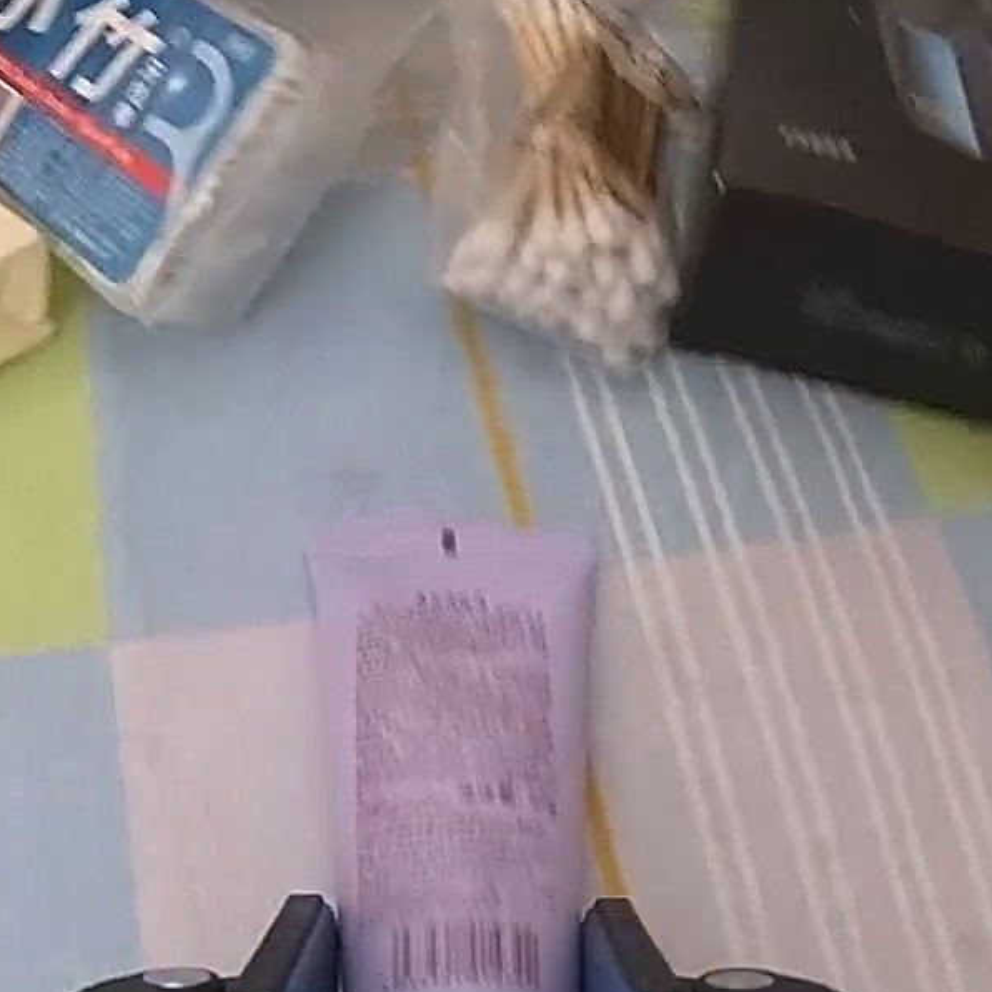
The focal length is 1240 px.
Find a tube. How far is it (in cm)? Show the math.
Position in the image: (458, 798)
Opposite edges: (333, 881), (588, 881)
Apparent size = 588 - 333 = 255 px
True size ≈ 3.2 cm
Depth = focal length · true size / apparent size = 1240 · 3.2 / 255 = 15.6 cm
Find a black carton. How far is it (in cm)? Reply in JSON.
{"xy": [907, 132], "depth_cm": 20.0}
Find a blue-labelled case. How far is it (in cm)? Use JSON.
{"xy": [142, 115], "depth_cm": 19.8}
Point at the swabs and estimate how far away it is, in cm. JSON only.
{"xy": [575, 148], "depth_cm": 20.5}
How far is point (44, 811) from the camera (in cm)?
18.1
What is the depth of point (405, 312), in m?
0.23
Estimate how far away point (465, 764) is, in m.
0.15
